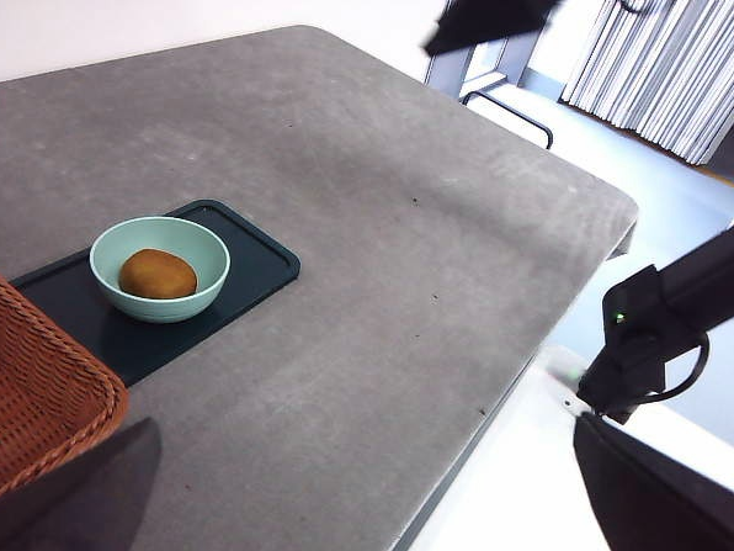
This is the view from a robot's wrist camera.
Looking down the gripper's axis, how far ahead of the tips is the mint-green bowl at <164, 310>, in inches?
About 14.0 inches.

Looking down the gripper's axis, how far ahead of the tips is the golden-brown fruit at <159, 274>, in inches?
About 15.2 inches.

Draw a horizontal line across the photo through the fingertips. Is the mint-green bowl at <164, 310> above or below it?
Above.

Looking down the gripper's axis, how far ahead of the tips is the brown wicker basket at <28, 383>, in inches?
About 11.2 inches.

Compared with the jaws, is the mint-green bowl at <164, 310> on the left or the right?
Left.

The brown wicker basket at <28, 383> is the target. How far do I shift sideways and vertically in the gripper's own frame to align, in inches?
10.6 inches to the left; 5.8 inches down.

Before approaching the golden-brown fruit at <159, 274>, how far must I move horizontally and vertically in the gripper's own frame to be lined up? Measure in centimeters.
19.6 centimeters to the left; 9.1 centimeters down.

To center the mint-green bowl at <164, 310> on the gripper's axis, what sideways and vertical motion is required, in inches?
7.2 inches to the left; 4.5 inches down.

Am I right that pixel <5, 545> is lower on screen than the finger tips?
Yes.

